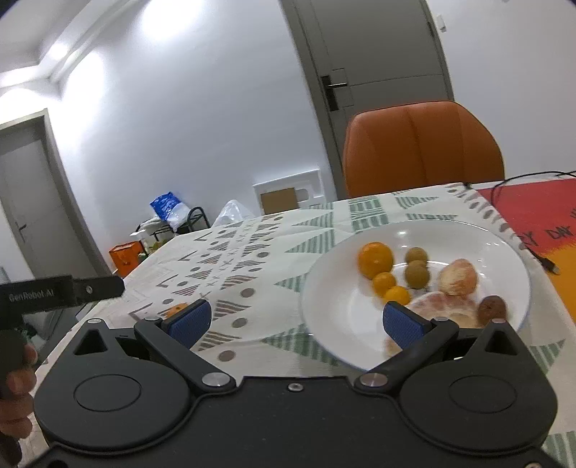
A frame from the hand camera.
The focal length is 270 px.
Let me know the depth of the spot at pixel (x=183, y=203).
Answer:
Close to 198.0 centimetres.
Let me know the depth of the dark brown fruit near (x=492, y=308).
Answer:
Close to 15.4 centimetres.
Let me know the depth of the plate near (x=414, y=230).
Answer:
Close to 28.1 centimetres.
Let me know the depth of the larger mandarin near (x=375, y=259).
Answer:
Close to 26.0 centimetres.
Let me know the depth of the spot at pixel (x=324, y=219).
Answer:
Close to 45.1 centimetres.
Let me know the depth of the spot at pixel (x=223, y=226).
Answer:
Close to 58.2 centimetres.
